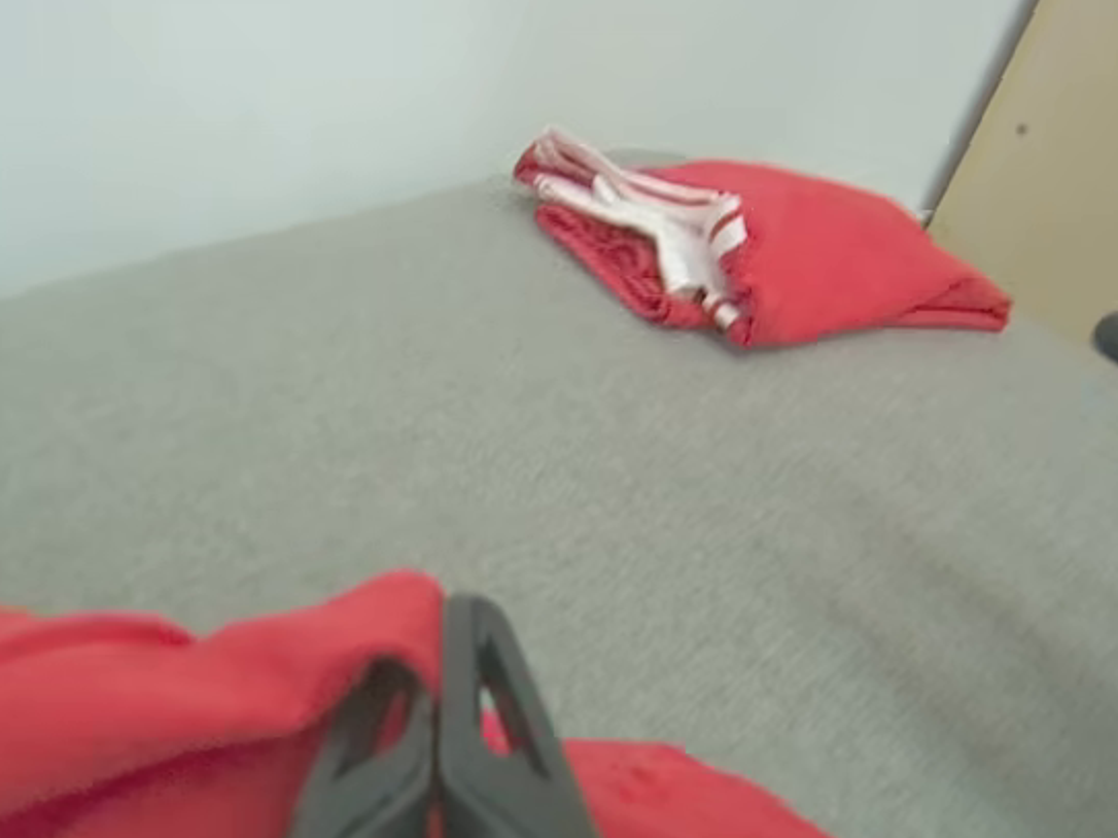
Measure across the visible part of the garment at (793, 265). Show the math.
Real size: about 23.2 cm
Endpoints: (539, 204), (1008, 317)
Size in the image = sqrt((1008 - 539)^2 + (317 - 204)^2) = 482 px
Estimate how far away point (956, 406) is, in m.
0.411
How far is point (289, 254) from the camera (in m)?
0.433
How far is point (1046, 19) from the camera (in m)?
1.120
